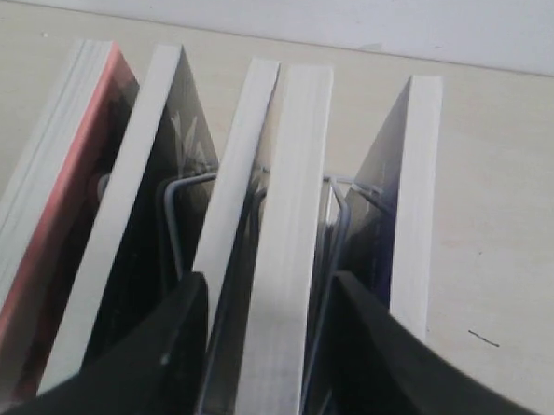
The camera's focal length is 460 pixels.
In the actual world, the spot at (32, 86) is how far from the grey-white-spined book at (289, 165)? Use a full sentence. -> The estimated distance from the grey-white-spined book at (289, 165) to the spot at (32, 86) is 38.3 centimetres.
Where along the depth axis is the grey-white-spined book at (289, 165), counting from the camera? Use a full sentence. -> The camera is separated from the grey-white-spined book at (289, 165) by 15.5 centimetres.
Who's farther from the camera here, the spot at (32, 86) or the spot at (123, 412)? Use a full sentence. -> Of the pair the spot at (32, 86) and the spot at (123, 412), the one farther out is the spot at (32, 86).
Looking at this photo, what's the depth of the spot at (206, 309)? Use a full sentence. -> Measured from the camera, the spot at (206, 309) is 11.4 centimetres away.
